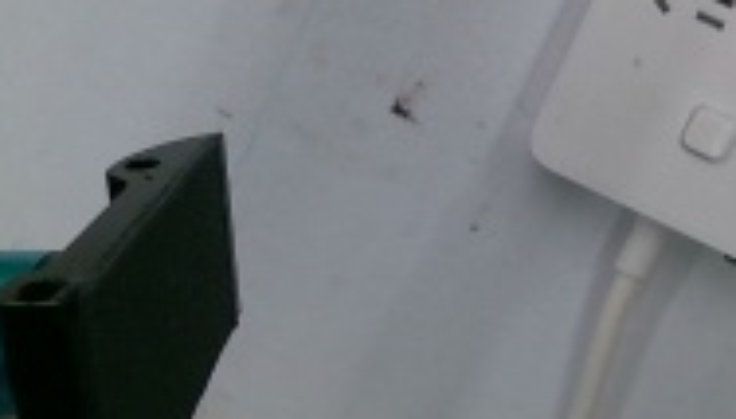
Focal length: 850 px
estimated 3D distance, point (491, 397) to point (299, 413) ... 6cm
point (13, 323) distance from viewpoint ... 8cm
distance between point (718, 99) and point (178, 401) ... 17cm
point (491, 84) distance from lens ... 26cm
